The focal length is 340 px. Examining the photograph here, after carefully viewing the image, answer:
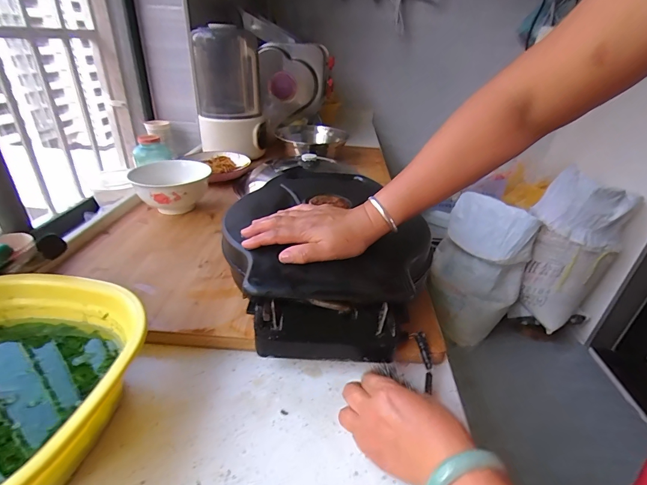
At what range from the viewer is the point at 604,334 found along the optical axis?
151.4 cm

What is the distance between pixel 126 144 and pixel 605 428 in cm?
192.5

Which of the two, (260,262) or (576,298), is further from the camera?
(576,298)

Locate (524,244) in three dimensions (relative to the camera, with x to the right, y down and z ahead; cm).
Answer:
(80.1, 0.8, 136.3)

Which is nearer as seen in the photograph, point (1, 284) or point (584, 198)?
point (1, 284)

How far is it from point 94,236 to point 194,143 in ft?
2.116

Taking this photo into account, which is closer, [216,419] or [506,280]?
[216,419]

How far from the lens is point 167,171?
74.5 cm

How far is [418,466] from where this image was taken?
0.264 metres

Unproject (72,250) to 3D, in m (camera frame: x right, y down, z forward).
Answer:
(-0.416, 0.012, 0.567)

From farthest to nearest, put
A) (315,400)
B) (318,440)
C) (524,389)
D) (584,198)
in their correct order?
(524,389), (584,198), (315,400), (318,440)

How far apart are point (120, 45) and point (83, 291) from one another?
0.771m

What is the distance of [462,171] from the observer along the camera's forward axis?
0.365 meters

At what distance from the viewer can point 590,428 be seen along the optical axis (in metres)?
1.216

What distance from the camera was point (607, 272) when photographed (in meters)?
1.385

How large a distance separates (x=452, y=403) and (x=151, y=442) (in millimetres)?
319

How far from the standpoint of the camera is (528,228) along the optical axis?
52.72 inches

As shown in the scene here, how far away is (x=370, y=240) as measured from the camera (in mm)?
394

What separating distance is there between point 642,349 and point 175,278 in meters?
1.942

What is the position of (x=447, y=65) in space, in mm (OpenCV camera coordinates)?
(635, -909, 1757)

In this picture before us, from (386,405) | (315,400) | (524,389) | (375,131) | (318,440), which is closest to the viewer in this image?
(386,405)

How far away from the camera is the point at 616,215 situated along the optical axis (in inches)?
48.80

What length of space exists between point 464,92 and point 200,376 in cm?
194.3
